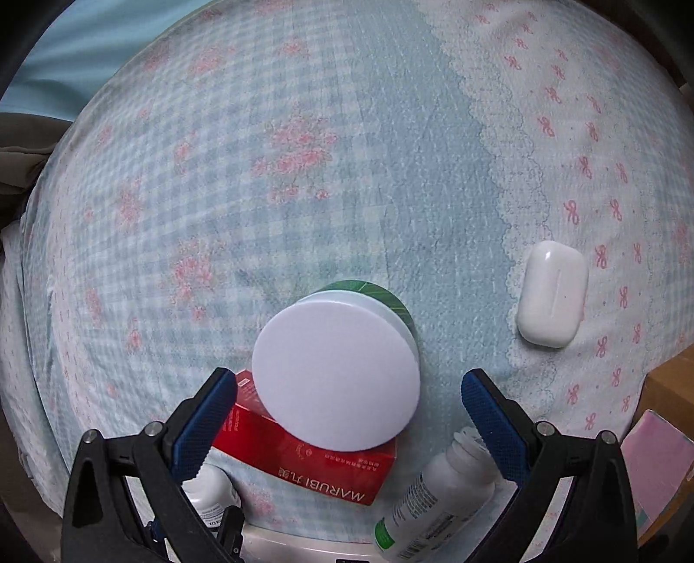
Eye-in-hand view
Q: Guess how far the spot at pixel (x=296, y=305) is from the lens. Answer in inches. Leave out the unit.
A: 3.7
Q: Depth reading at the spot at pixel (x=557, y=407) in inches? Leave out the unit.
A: 5.0
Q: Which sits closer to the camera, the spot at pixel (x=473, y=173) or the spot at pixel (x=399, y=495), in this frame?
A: spot at pixel (x=473, y=173)
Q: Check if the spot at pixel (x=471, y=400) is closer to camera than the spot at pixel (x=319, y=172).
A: Yes.
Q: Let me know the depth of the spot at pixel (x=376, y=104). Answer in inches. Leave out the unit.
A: 5.1
